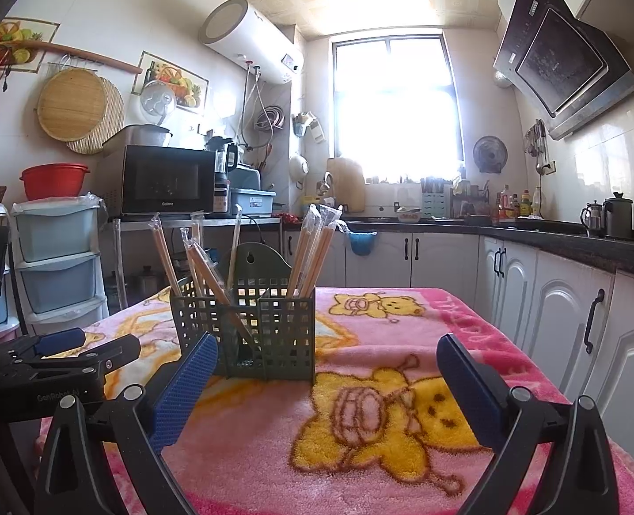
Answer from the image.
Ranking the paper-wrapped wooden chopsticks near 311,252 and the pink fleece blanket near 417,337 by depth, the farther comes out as the pink fleece blanket.
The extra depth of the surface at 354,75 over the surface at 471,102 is 0.46 metres.
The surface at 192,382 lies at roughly 0.09 metres from the camera.
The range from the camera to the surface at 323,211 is 0.26 metres.
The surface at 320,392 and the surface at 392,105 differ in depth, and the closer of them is the surface at 320,392.
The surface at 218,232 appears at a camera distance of 1.75 metres.
